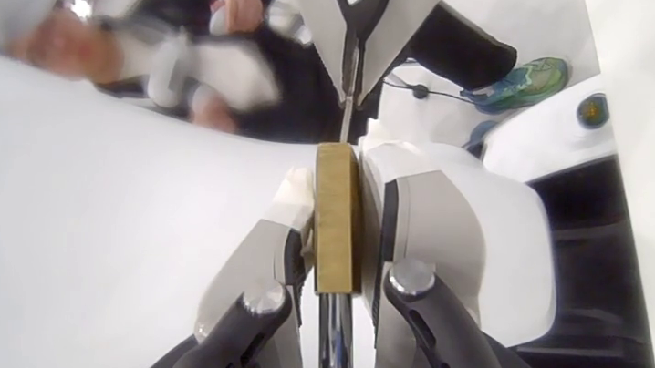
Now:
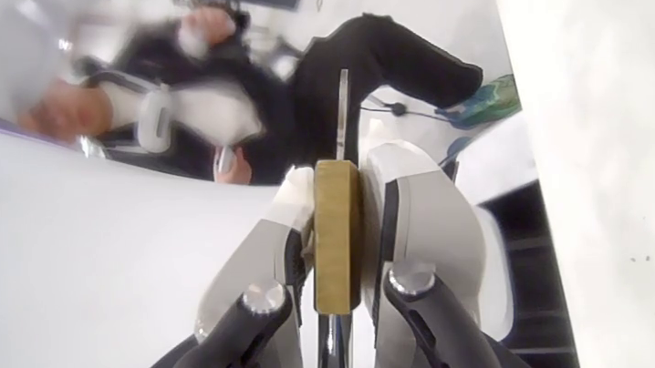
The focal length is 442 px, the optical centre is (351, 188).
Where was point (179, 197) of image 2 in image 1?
[185, 149]
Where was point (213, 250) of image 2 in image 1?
[217, 207]
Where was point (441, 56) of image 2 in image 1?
[474, 33]
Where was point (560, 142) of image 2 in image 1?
[647, 100]
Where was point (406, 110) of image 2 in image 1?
[429, 92]
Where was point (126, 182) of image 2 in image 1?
[125, 124]
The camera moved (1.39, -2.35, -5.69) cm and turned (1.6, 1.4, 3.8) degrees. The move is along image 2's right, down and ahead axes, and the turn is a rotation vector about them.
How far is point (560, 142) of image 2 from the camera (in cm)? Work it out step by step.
Match in image 1: (647, 100)
Lens distortion: too large to triangulate
Depth by eye ≈ 32.2 cm
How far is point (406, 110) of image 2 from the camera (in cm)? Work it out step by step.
Match in image 1: (429, 92)
Lens distortion: small
With the camera's turn undone = (429, 92) rotated by (-1.6, -1.4, -3.8) degrees = (411, 101)
Parallax in y = 101 - 110 = -9 px, too small to triangulate
Depth by eye ≈ 167.7 cm
